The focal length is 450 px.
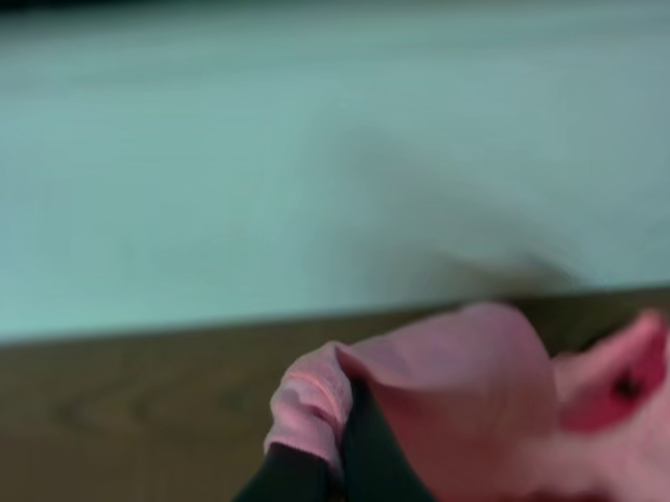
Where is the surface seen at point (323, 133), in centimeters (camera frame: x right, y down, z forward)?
(-1.0, -10.0, 38.4)

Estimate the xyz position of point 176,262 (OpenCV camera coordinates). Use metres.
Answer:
(-0.177, 0.013, 0.506)

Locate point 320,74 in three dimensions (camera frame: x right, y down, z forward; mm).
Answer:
(-11, -135, 344)

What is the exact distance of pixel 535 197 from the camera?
45.4cm

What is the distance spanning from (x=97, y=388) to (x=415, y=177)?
46.1 centimetres

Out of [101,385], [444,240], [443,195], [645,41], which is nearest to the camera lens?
[645,41]

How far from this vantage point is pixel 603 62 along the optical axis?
1.135 feet

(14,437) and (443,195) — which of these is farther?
(14,437)

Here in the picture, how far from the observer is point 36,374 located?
1.893ft

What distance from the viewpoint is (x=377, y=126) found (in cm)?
38.2

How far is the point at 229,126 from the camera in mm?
374

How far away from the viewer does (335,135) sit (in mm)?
387

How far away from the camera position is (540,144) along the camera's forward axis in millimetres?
404

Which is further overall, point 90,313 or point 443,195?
point 90,313

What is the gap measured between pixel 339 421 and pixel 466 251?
0.467m

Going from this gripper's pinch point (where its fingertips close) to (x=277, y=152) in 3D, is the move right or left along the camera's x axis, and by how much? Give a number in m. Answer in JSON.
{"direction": "left", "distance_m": 0.051}

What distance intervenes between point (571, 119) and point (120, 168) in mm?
395

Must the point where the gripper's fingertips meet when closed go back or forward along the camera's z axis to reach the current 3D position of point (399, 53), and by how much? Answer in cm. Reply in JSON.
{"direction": "forward", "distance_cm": 23.9}

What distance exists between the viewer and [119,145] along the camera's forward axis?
382mm

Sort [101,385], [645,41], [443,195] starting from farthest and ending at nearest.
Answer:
[101,385] → [443,195] → [645,41]

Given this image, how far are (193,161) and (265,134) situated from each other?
7.1cm

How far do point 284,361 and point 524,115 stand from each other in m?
0.384

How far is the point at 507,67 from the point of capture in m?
0.346

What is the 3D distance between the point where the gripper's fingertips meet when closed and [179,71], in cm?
31.6

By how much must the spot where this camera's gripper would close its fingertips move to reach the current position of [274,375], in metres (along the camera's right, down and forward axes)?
(-0.074, 0.118, 0.458)

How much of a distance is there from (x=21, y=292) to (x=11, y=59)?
0.312 meters

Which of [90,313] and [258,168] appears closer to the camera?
[258,168]
